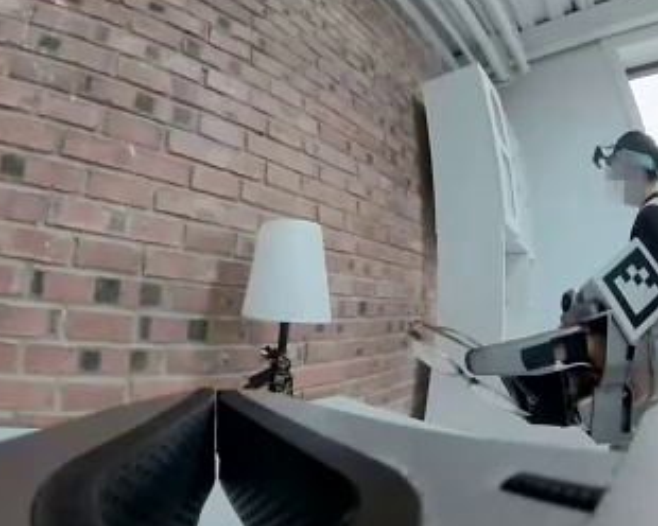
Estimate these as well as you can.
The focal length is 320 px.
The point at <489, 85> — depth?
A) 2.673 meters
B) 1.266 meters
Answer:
B
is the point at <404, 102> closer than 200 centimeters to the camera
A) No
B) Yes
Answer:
B
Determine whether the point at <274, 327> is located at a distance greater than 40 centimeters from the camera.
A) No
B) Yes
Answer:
B
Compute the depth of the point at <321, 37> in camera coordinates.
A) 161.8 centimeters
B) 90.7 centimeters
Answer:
B
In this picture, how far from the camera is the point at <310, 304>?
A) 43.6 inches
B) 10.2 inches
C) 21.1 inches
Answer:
C
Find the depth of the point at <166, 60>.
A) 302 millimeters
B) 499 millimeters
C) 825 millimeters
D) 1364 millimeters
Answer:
B
